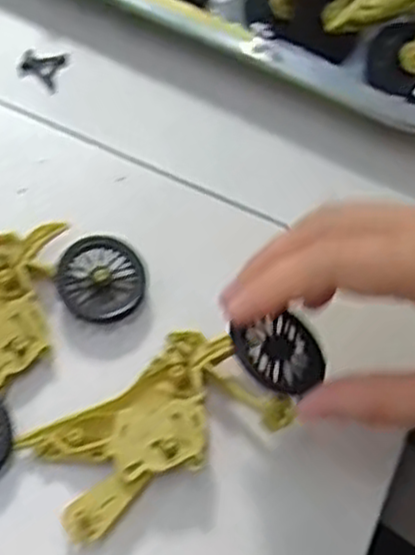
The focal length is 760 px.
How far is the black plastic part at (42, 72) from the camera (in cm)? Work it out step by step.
Endpoints: (23, 53), (61, 70)
Real size: about 2.0 cm
Size in the image = sqrt((61 - 23)^2 + (70 - 53)^2) = 42 px
Depth = focal length * real size / size in the image = 760 * 2.0 / 42 = 36.2 cm
